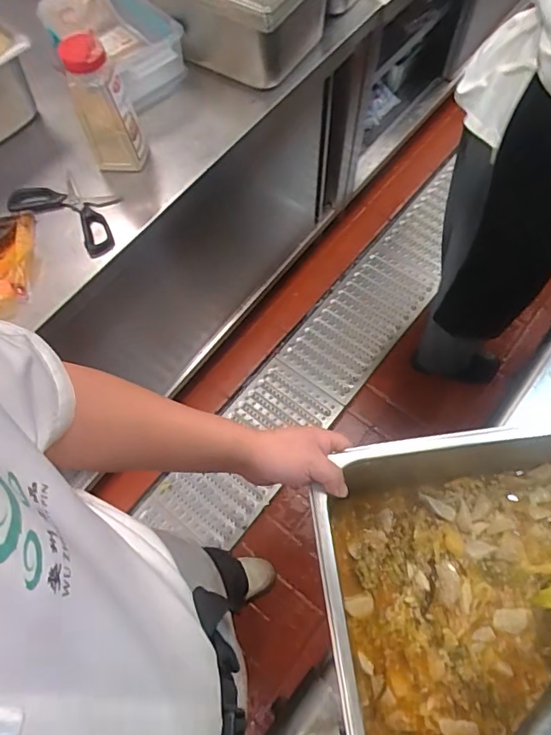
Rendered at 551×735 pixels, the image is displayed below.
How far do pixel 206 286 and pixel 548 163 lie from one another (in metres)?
0.94

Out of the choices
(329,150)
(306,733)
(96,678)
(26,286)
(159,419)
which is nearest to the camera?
(96,678)

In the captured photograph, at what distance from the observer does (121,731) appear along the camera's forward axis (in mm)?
254

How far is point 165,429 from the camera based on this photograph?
0.46 metres

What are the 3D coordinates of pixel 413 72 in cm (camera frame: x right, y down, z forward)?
(47.1, -101.1, 168.9)

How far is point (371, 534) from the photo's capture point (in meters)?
0.60

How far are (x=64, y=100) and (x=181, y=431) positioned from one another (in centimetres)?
77.0

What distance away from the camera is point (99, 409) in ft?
1.43

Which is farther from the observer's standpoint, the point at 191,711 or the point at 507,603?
the point at 507,603

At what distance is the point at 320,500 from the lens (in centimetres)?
50.3

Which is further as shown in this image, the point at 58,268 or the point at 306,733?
the point at 58,268

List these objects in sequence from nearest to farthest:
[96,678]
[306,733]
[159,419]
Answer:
[96,678] < [159,419] < [306,733]

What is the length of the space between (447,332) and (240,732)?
3.645 feet

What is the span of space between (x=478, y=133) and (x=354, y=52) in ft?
1.44

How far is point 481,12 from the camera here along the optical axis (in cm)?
161.3

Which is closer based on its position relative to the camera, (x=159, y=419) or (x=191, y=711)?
(x=191, y=711)

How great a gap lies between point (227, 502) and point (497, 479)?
3.124ft

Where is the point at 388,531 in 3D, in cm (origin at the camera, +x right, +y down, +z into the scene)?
(13.9, 20.3, 60.9)

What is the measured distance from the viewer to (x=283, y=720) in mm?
577

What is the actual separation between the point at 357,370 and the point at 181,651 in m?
1.35

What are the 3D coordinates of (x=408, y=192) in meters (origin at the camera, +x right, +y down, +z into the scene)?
(0.508, -0.671, 1.892)

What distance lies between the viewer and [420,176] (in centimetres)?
190.1

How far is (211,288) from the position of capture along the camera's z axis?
1.52m
